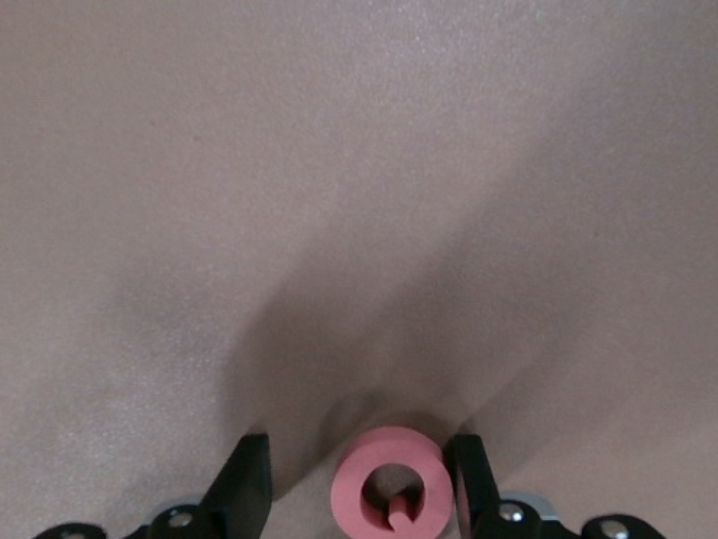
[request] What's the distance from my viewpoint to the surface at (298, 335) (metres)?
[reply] 0.153 m
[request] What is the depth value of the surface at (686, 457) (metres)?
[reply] 0.151 m
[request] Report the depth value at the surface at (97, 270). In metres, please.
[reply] 0.154 m
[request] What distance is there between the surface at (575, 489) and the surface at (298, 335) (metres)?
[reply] 0.089 m
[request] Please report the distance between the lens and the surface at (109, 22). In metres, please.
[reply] 0.145 m
